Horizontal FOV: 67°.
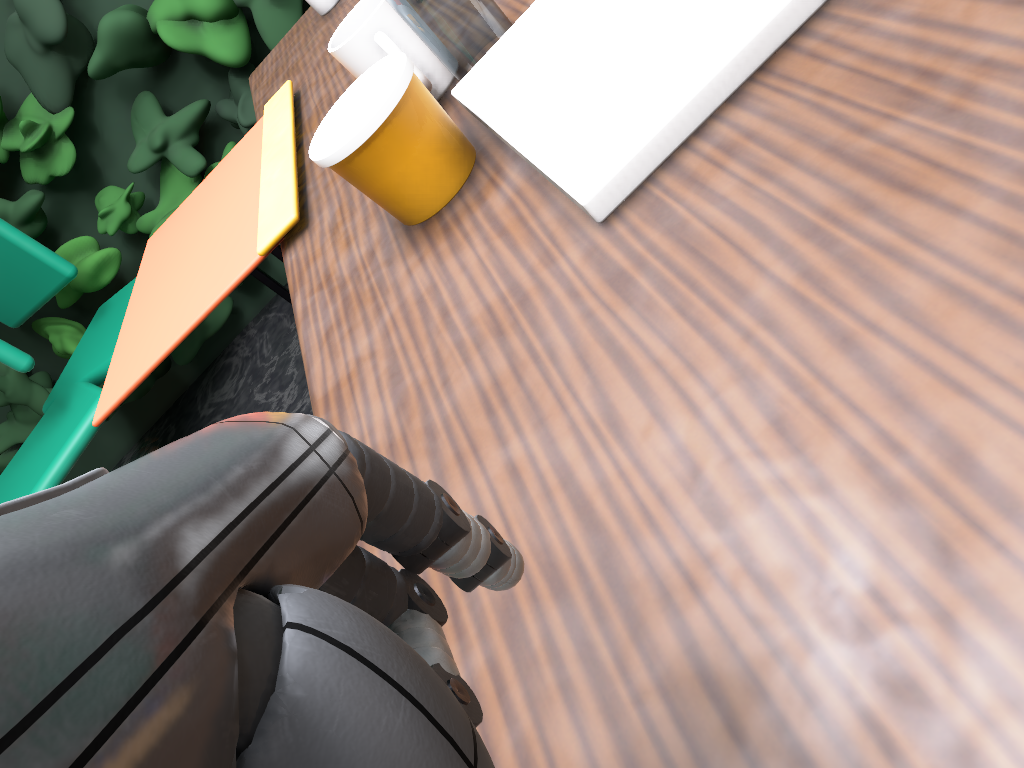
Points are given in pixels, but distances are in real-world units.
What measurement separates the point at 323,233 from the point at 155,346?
27.1cm

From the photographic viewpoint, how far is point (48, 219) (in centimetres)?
261.5

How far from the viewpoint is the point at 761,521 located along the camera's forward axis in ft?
0.906

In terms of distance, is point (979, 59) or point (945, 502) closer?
point (945, 502)

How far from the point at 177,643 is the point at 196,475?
0.083 feet

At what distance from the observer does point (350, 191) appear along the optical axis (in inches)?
30.06

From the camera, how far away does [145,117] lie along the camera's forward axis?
2.425 metres

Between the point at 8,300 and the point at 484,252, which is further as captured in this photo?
the point at 8,300

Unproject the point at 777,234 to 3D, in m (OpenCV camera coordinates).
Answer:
(0.119, -0.067, 0.348)

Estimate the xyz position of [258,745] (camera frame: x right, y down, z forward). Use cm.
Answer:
(-2.2, 3.2, 6.8)

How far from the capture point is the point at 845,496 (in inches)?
10.26

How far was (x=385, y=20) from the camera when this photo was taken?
2.240ft

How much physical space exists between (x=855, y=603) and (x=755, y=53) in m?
0.305

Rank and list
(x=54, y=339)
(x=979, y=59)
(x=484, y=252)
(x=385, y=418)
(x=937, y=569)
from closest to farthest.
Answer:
(x=937, y=569) → (x=979, y=59) → (x=385, y=418) → (x=484, y=252) → (x=54, y=339)

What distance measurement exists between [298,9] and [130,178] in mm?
818

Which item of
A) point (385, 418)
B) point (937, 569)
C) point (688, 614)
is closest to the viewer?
point (937, 569)

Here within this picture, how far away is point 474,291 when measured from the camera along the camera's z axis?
49.8 centimetres

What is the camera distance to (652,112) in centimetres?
43.4

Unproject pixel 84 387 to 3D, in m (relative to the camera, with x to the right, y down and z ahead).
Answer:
(-1.181, 0.010, 2.139)

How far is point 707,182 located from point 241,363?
8.771ft

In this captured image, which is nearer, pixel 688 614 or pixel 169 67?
pixel 688 614

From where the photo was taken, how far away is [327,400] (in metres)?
0.551

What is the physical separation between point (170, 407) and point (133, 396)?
32.2cm
